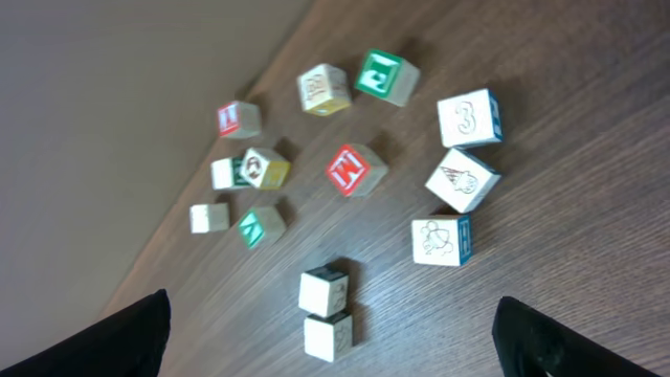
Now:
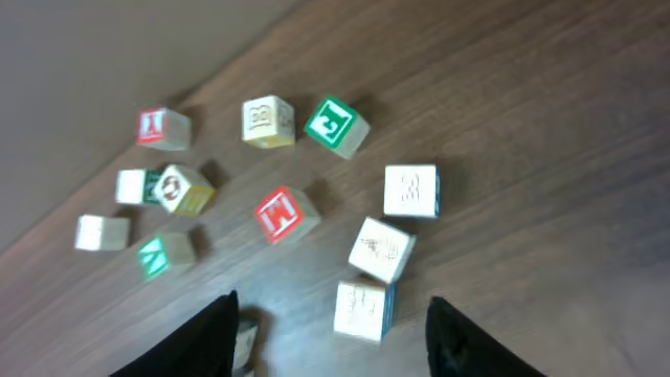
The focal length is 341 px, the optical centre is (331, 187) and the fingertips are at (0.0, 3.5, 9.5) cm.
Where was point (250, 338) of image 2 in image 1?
[343, 287]
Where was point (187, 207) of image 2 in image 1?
[270, 182]
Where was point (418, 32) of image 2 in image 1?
out of view
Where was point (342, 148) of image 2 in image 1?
[394, 95]
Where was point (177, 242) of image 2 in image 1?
[267, 214]
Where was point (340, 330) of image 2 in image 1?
[420, 262]
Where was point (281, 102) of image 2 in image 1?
[331, 68]
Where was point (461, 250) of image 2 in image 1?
[532, 169]
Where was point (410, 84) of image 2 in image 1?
[451, 17]
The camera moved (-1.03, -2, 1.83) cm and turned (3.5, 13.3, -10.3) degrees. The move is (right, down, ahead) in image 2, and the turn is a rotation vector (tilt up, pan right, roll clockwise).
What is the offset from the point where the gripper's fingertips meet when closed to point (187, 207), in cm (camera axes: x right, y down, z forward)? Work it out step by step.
In image 1: (270, 182)
Lens distortion: small
With the camera's turn undone = (270, 182) rotated by (-3.5, -13.3, 10.3) degrees = (184, 184)
Shift in y = 184 - 207 = -23 px
Pixels from centre = 184 - 187 = -3 px
Depth = (focal length * move down - pixels from centre * move ahead) / shift = (341 * (-2) - (-3) * 1.83) / (-23) = (-682 - (-5.49)) / (-23) = -676.51 / (-23) = 29.4 cm
Right of the camera = (x - centre x) * depth / focal length = (187 - 331) * 29.4 / 341 = -12.4 cm
Down from the camera = (y - centre y) * depth / focal length = (207 - 187) * 29.4 / 341 = 1.7 cm
Offset = (right, down, depth) - fingertips = (-12.4, 1.7, 29.4) - (0.0, 3.5, 9.5) = (-12.4, -1.8, 19.9) cm
If I closed now, would that point be between the fingertips? no
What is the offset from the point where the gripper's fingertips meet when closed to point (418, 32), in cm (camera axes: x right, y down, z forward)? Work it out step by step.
In image 1: out of view, so can't triangulate
Depth by eye: about 24.8 cm
Right of the camera = (x - centre x) * depth / focal length = (418 - 331) * 24.8 / 341 = 6.3 cm
Down from the camera = (y - centre y) * depth / focal length = (32 - 187) * 24.8 / 341 = -11.3 cm
Offset = (right, down, depth) - fingertips = (6.3, -11.3, 24.8) - (0.0, 3.5, 9.5) = (6.3, -14.8, 15.3) cm
If I closed now, would that point be between the fingertips? no
